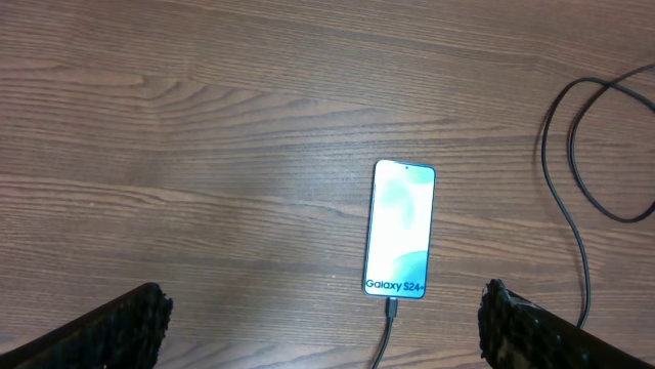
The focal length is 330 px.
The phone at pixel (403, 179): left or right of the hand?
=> My answer: right.
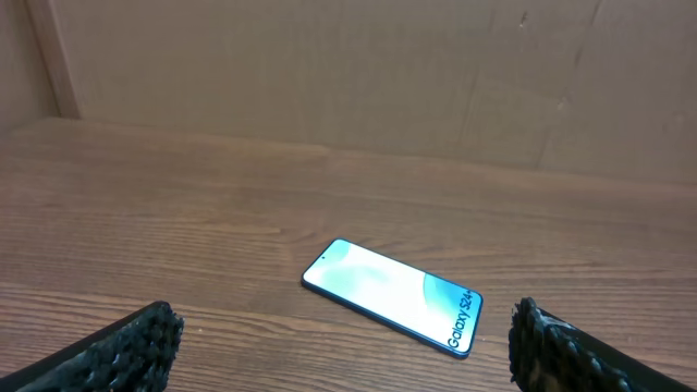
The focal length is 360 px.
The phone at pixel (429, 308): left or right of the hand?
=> My answer: right.
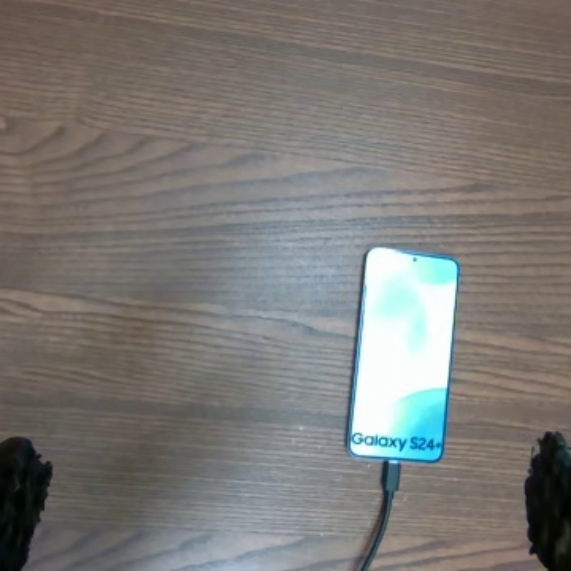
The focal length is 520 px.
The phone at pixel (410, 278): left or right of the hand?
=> My answer: right.
